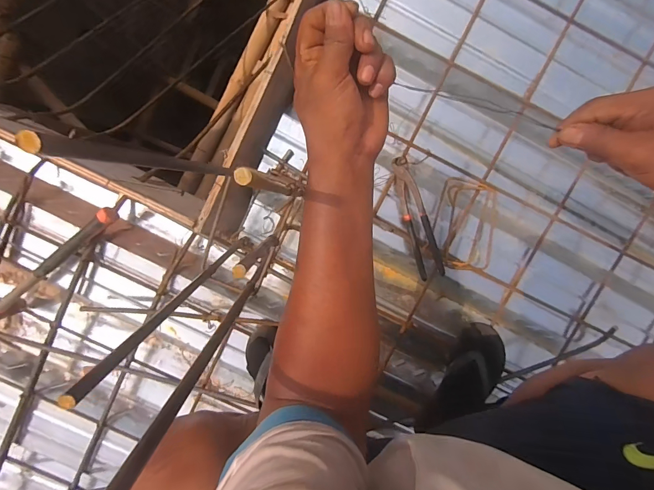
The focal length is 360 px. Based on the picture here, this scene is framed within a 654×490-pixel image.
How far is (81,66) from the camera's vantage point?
184.3 centimetres

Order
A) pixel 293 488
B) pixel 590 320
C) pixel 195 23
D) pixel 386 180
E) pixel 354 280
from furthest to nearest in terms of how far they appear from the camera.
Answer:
pixel 195 23 → pixel 590 320 → pixel 386 180 → pixel 354 280 → pixel 293 488

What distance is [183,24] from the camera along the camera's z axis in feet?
7.199

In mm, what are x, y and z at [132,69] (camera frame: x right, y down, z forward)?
(-1146, -1031, 2106)

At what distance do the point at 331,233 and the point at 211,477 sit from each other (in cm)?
20.7

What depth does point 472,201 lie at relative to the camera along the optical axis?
0.679 m

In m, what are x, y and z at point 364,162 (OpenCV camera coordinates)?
(0.031, -0.069, 0.296)

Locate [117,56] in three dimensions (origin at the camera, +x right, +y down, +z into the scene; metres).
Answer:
(-1.181, -1.065, 2.021)

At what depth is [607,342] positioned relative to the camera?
27.49 inches

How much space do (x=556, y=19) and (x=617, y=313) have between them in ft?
1.876

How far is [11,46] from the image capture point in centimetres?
152.2

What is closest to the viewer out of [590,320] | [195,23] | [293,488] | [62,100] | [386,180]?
[293,488]

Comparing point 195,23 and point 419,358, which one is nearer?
point 419,358

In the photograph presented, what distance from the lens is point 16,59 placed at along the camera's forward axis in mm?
1560

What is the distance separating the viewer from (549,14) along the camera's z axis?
0.613 metres

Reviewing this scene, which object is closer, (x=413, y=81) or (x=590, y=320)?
(x=413, y=81)

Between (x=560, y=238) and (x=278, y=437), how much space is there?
0.797m

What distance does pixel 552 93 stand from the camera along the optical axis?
634 millimetres

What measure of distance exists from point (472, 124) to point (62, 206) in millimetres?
820

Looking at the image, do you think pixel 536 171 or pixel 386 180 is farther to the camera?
pixel 536 171

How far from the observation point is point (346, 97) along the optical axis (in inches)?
10.51

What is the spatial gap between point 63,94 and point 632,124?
2.240m
